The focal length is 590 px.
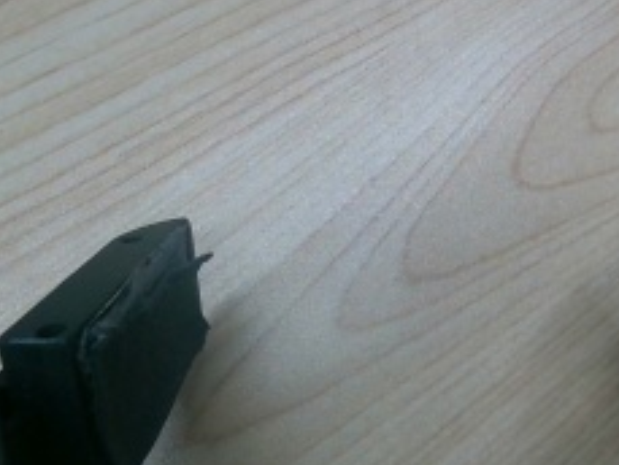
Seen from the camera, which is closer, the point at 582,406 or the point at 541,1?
the point at 582,406

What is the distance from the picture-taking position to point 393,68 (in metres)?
0.13

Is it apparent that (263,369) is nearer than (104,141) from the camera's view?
Yes

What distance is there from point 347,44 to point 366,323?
6.5 cm

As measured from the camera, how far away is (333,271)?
11.2 centimetres

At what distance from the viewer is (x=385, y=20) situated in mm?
137

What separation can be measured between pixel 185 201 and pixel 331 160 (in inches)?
1.20

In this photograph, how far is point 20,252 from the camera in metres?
0.12

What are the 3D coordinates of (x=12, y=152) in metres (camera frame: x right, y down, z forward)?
(-0.061, -0.016, 0.130)

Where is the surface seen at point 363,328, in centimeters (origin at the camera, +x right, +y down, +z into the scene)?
(1.0, 1.8, 10.9)

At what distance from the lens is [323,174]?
0.12m

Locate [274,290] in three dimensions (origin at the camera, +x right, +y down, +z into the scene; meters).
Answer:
(-0.006, 0.011, 0.112)

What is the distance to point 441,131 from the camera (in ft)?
0.40

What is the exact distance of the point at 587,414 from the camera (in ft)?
0.32

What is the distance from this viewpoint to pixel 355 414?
0.336 ft

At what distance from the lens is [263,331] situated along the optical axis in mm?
110

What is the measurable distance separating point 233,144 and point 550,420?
8.2cm

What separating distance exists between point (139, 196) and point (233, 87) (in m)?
0.03

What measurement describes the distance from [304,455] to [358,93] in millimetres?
75

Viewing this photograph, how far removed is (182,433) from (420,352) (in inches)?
1.76

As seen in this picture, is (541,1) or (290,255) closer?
(290,255)
